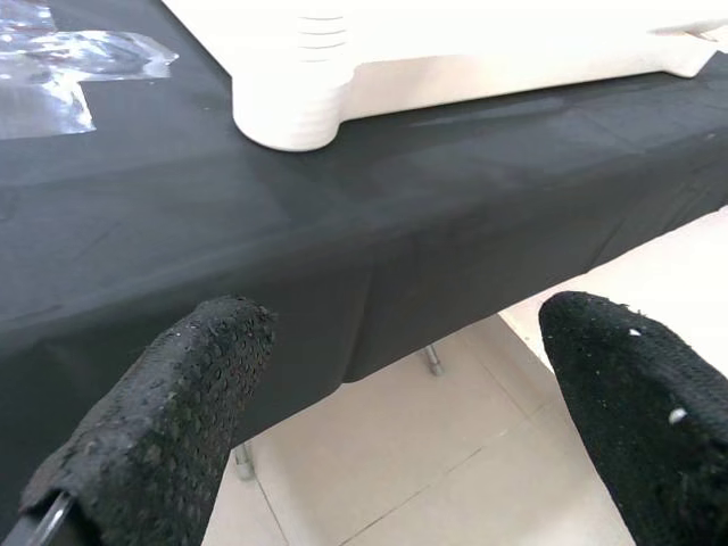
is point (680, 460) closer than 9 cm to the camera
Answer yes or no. Yes
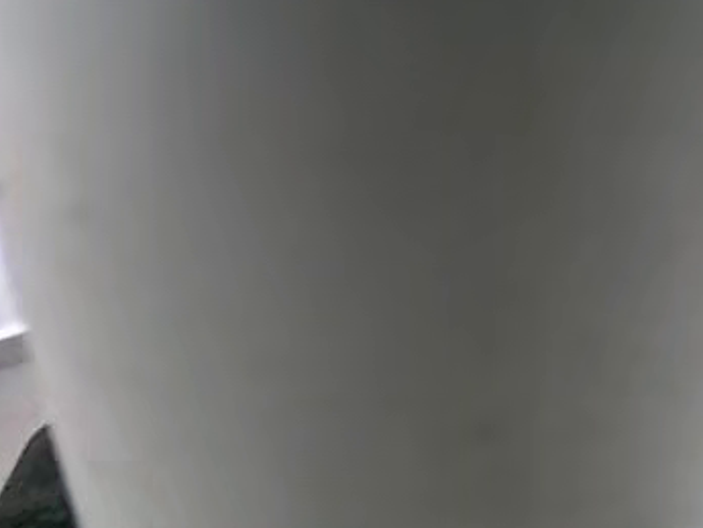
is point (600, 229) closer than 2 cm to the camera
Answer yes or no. No
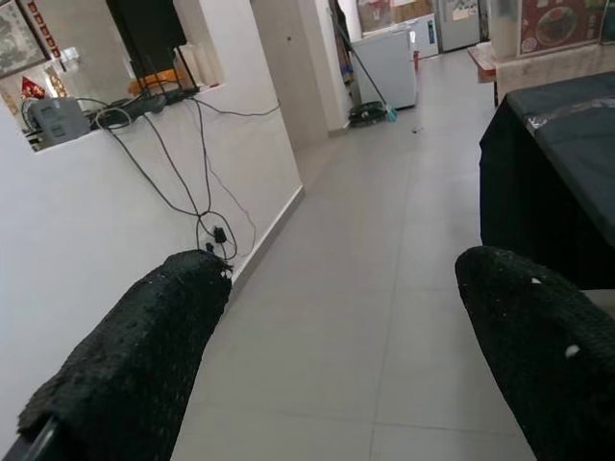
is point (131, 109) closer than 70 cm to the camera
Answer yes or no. No
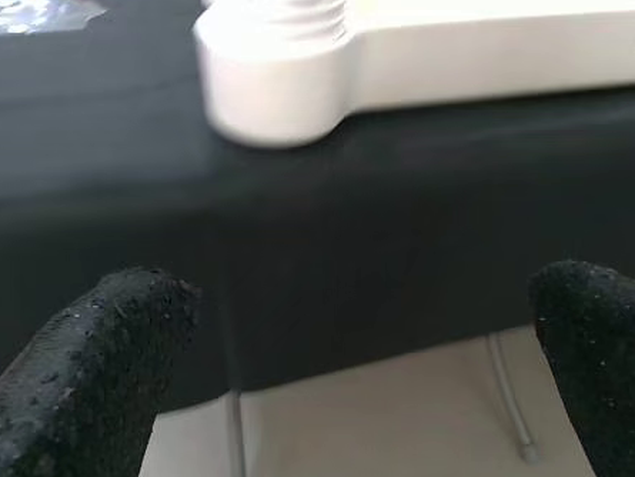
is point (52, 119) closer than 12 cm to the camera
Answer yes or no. No
